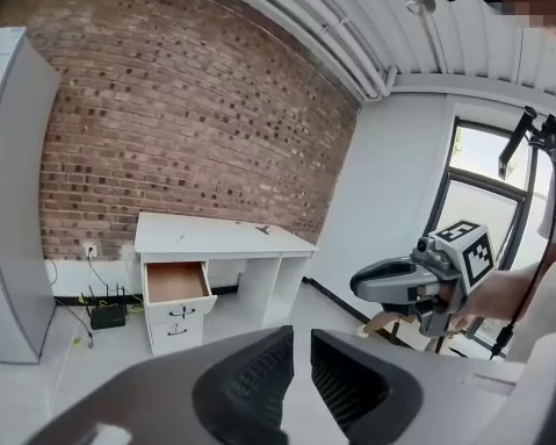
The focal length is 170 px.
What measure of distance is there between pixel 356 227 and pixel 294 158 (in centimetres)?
104.3

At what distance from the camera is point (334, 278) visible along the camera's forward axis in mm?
2046

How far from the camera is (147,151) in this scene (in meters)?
1.02

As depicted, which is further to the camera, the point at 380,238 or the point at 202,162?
the point at 380,238

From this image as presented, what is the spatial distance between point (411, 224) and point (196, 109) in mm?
2081

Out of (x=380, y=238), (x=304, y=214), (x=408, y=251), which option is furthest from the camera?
(x=304, y=214)

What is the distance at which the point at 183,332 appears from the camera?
0.91m

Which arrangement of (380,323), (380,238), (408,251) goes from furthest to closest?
(380,238)
(408,251)
(380,323)

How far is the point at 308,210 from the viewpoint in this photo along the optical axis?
2.06m

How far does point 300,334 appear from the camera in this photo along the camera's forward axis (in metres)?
1.34

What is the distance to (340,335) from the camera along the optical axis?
0.290ft

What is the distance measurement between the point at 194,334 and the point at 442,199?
252.6cm

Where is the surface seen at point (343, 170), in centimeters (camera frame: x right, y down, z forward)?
(82.1, -69.0, 213.9)

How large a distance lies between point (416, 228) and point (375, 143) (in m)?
1.11

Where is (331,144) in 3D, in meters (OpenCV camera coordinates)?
(0.603, -0.925, 1.930)

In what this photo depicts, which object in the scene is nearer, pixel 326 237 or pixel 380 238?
pixel 380 238

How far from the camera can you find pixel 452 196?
1352 mm

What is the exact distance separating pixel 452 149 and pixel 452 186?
0.40m

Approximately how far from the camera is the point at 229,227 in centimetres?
129.7

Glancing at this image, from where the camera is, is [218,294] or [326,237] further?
[326,237]

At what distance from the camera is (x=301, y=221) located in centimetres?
204.7

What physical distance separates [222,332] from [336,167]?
2134 mm

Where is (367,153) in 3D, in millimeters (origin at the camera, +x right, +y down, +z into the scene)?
(1052, -855, 1904)
